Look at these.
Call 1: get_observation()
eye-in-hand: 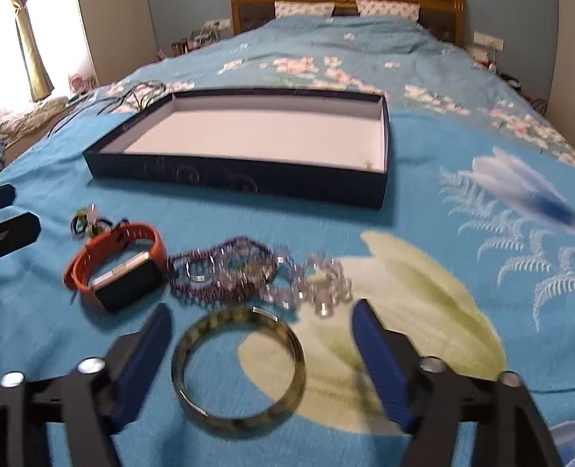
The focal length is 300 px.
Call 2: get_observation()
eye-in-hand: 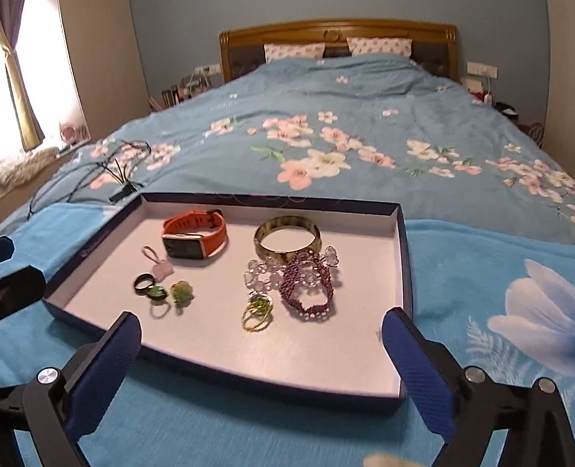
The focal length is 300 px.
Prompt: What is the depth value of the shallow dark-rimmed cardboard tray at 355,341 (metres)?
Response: About 0.19 metres

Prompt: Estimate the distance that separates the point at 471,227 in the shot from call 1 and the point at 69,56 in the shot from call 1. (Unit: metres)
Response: About 2.93 metres

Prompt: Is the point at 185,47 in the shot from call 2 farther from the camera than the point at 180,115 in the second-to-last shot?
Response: Yes

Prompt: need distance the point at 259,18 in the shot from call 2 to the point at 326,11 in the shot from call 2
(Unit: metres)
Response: About 0.52 metres

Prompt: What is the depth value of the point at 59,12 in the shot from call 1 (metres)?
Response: About 1.38 metres

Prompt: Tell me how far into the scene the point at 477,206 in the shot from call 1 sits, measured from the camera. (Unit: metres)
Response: About 0.21 metres

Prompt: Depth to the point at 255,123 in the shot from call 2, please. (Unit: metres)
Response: About 0.74 metres

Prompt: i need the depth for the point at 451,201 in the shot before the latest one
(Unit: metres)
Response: About 0.21 metres

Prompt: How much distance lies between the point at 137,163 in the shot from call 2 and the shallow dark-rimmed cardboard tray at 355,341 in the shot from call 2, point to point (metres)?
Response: About 0.86 metres

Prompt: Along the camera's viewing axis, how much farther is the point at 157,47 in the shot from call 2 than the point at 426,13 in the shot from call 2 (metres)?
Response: About 0.68 metres

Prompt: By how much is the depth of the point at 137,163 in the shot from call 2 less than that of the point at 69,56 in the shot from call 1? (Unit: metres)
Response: 0.89 metres

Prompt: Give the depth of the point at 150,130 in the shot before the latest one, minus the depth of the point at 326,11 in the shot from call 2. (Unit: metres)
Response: -1.37 metres

